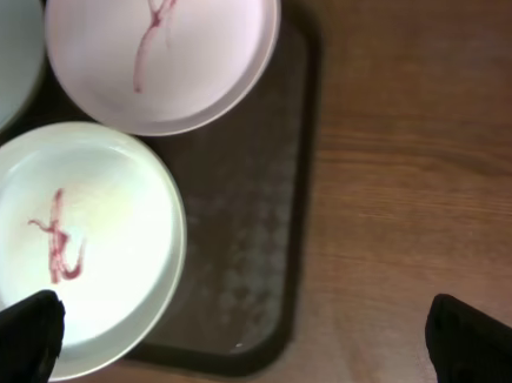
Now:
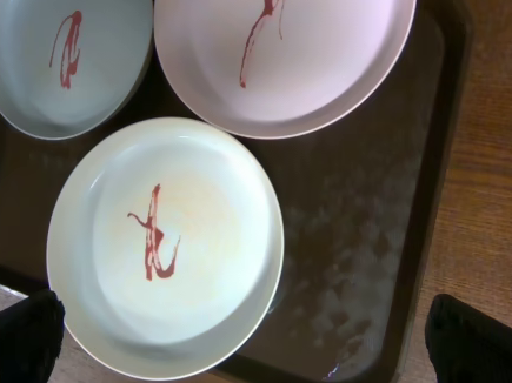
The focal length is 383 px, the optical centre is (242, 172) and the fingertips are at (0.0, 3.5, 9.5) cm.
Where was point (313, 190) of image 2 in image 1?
[210, 180]
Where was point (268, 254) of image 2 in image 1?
[172, 244]
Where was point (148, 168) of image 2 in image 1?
[48, 174]
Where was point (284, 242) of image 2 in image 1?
[186, 231]
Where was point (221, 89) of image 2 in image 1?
[118, 95]
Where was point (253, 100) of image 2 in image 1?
[149, 102]
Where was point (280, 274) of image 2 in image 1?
[183, 262]
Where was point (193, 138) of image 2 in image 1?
[92, 141]
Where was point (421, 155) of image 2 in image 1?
[297, 141]
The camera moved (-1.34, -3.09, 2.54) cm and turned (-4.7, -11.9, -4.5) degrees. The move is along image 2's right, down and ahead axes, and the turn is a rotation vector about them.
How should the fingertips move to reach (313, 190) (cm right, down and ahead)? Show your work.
Match in image 1: (210, 180)
Lens distortion: small
Corrected for the turn = (210, 180) rotated by (4.7, 11.9, 4.5) degrees = (291, 149)
Shift in y = 149 - 190 = -41 px
Pixels from centre = 149 - 172 = -23 px
Depth = (focal length · move down - pixels from centre · move ahead) / shift = (383 · (-3.09) - (-23) · 2.54) / (-41) = (-1183.47 - (-58.42)) / (-41) = -1125.05 / (-41) = 27.4 cm
Right of the camera = (x - centre x) · depth / focal length = (313 - 242) · 27.4 / 383 = 5.1 cm
Down from the camera = (y - centre y) · depth / focal length = (190 - 172) · 27.4 / 383 = 1.3 cm
Offset = (right, down, depth) - fingertips = (5.1, 1.3, 27.4) - (0.0, 3.5, 9.5) = (5.1, -2.2, 17.9) cm
Is that point where the fingertips would close? no
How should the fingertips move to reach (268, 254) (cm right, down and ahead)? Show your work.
Match in image 1: (172, 244)
Lens distortion: small
Corrected for the turn = (172, 244) rotated by (4.7, 11.9, 4.5) degrees = (249, 208)
Shift in y = 208 - 254 = -46 px
Pixels from centre = 208 - 172 = 36 px
Depth = (focal length · move down - pixels from centre · move ahead) / shift = (383 · (-3.09) - 36 · 2.54) / (-46) = (-1183.47 - 91.44) / (-46) = -1274.91 / (-46) = 27.7 cm
Right of the camera = (x - centre x) · depth / focal length = (268 - 242) · 27.7 / 383 = 1.9 cm
Down from the camera = (y - centre y) · depth / focal length = (254 - 172) · 27.7 / 383 = 5.9 cm
Offset = (right, down, depth) - fingertips = (1.9, 5.9, 27.7) - (0.0, 3.5, 9.5) = (1.9, 2.4, 18.2) cm
Is that point where the fingertips would close? no
